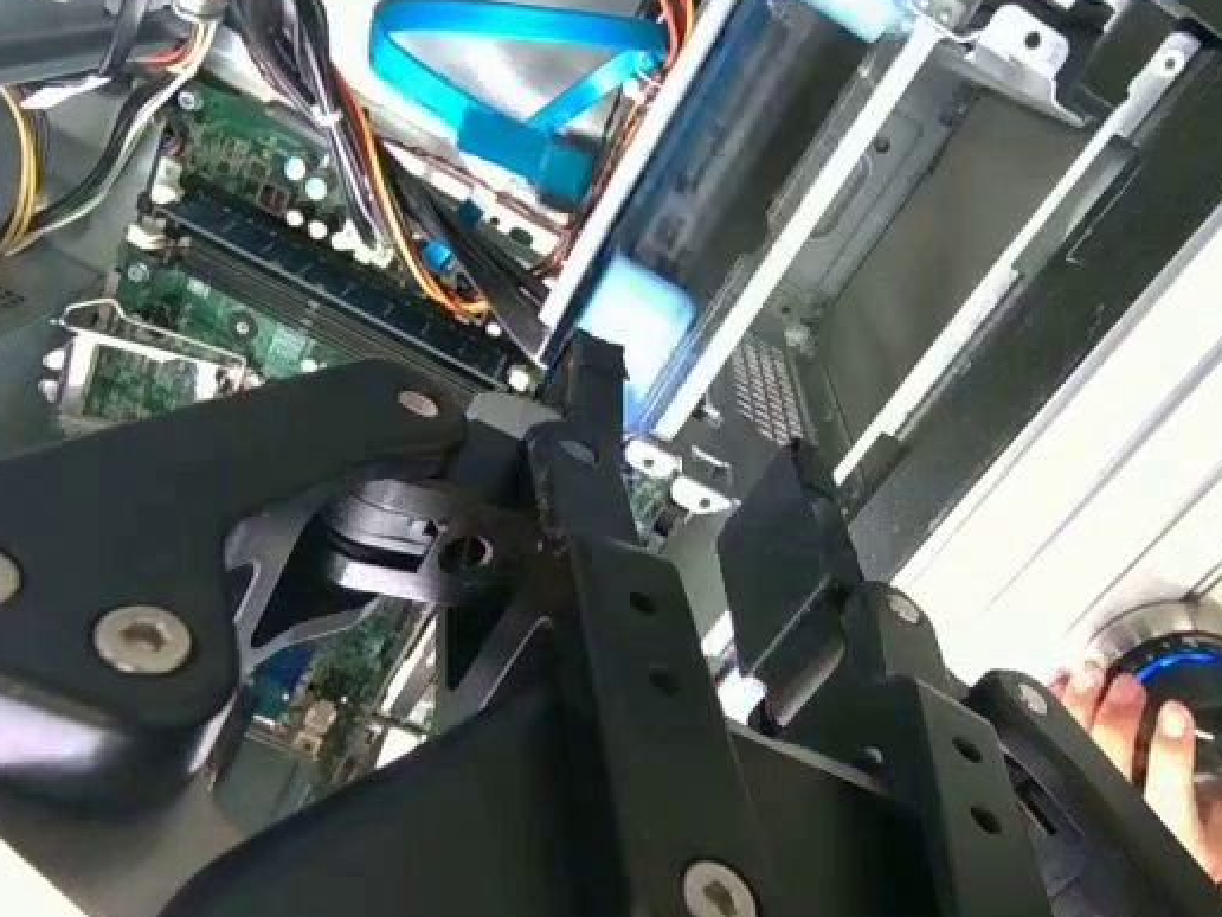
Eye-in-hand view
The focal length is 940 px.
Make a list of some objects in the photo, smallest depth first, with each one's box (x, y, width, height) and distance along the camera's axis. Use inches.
1. black cable bundle: [388, 161, 159, 199], 11.7 in
2. green motherboard: [163, 83, 202, 171], 13.3 in
3. black cable bundle: [28, 81, 133, 151], 13.4 in
4. green motherboard: [64, 254, 286, 175], 14.3 in
5. green motherboard: [308, 602, 111, 192], 18.1 in

